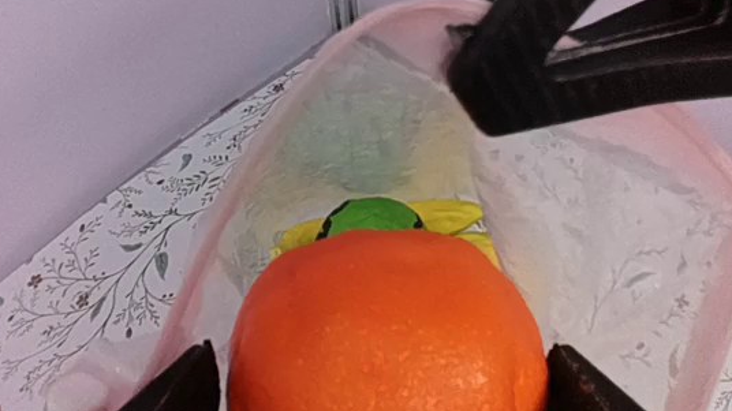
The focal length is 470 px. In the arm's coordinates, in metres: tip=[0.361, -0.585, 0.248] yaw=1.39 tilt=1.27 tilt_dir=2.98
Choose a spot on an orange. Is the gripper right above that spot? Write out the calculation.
Orange: pixel (388, 351)
Going straight down, the gripper lands at: (380, 373)
Offset right in the image ≈ 0.002 m
Offset up in the image ≈ -0.007 m, ignoring height (the point only appears above the landing spot because of the viewpoint)
Image right, in the arm's axes = (cos(yaw), sin(yaw)) = (cos(1.39), sin(1.39)) = (0.180, 0.984)
Image up, in the arm's axes = (-sin(yaw), cos(yaw)) = (-0.984, 0.180)
Move = offset right × image right + offset up × image up = 0.002 × (0.180, 0.984) + (-0.007) × (-0.984, 0.180) = (0.007, 0.001) m
New position = tip + move = (0.361, -0.585) + (0.007, 0.001) = (0.368, -0.584) m
Length of the move = √(0.007² + 0.001²) = 0.007 m
Lined up (within 0.02 m)? 0.007 < 0.02, so yes
